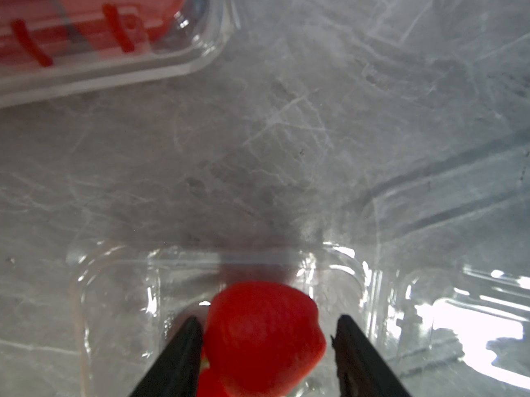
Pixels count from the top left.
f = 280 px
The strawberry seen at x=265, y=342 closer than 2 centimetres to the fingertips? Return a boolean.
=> True
